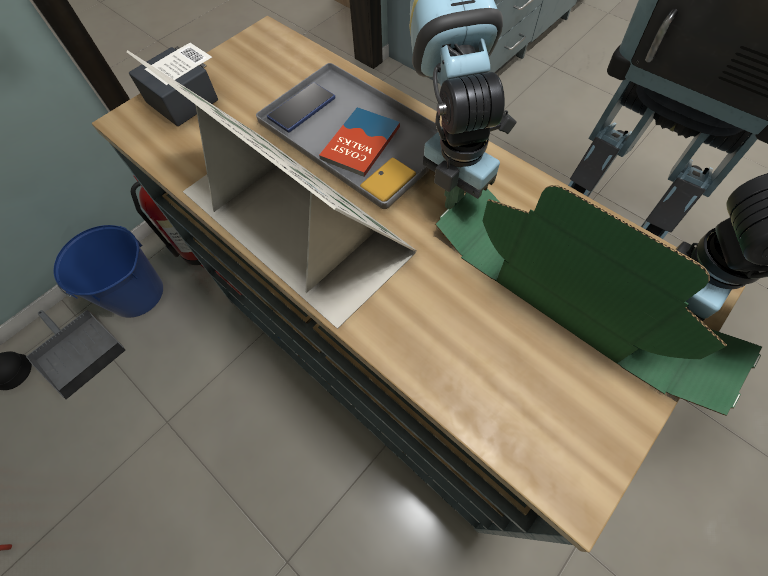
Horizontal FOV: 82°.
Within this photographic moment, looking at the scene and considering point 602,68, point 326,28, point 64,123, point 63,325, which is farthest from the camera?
point 326,28

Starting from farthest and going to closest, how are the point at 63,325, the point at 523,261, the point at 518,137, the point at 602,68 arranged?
1. the point at 602,68
2. the point at 518,137
3. the point at 63,325
4. the point at 523,261

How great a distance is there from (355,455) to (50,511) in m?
0.959

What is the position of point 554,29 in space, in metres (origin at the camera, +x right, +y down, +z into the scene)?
(0.944, -1.432, 2.437)

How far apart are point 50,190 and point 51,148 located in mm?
148

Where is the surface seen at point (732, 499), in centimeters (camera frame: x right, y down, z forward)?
(105.5, 64.0, 133.2)

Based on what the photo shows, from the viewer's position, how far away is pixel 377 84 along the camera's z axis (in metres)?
0.969

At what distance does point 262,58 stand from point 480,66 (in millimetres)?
656

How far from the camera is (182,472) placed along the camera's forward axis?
4.628 ft

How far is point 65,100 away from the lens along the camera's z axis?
1.332 m

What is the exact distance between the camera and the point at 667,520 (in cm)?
131.1

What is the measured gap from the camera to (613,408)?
629 millimetres

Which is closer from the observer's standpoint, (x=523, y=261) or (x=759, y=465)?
(x=523, y=261)

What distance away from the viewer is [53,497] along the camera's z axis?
138.7 centimetres

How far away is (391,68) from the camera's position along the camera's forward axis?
2319 mm

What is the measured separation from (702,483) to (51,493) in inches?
80.04

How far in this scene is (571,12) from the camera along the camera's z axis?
2.507 metres

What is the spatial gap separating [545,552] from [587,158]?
3.648ft

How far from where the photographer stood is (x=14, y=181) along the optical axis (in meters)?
1.356

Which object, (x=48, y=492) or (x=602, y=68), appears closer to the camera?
(x=48, y=492)

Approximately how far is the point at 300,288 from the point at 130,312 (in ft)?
3.953

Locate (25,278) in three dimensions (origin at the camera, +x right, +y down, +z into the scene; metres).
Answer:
(-1.274, -0.034, 1.564)

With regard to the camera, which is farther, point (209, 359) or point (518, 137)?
point (518, 137)
